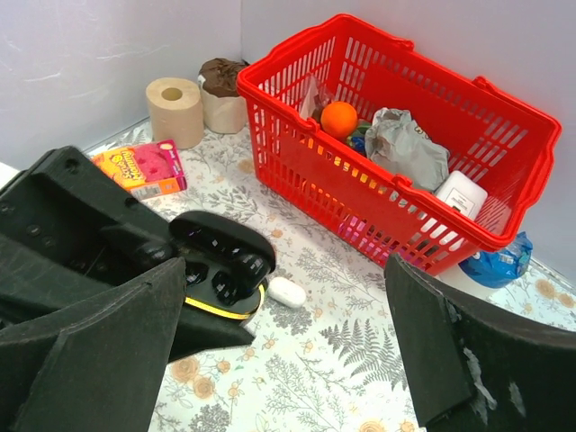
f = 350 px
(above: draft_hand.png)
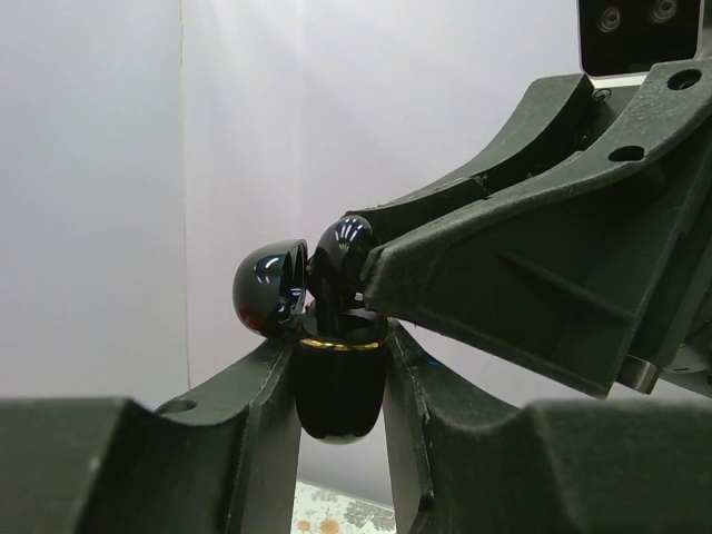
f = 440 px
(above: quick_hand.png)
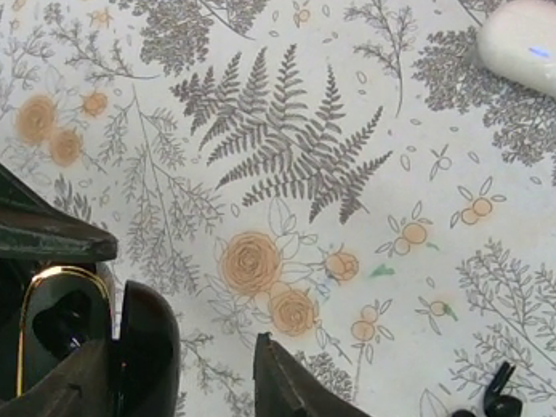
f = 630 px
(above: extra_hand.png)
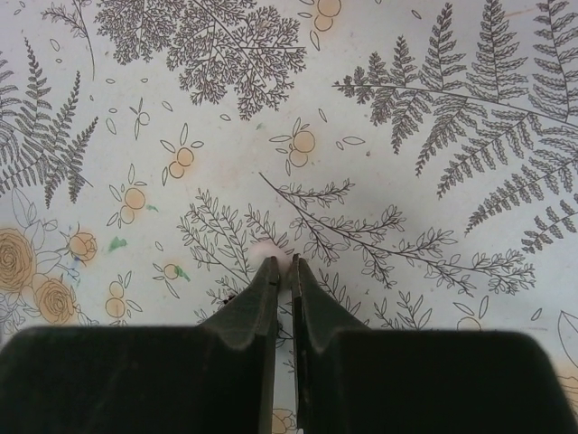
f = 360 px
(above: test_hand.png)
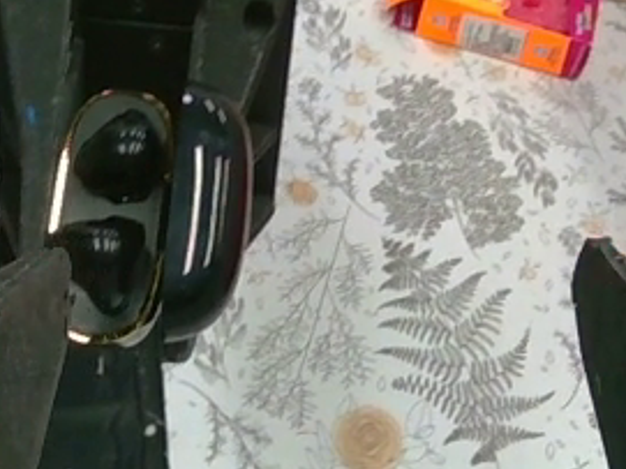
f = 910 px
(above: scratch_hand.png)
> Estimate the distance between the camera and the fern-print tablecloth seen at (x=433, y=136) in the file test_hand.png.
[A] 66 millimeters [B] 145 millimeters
B
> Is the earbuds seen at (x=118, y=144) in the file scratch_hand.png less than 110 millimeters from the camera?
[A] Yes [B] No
B
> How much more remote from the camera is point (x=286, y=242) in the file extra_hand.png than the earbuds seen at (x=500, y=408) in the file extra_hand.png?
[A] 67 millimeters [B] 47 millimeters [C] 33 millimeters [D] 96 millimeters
A
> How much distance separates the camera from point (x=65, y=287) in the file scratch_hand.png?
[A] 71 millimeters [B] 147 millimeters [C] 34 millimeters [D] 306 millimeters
B
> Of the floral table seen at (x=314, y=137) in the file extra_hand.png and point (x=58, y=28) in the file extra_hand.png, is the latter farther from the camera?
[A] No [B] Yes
B
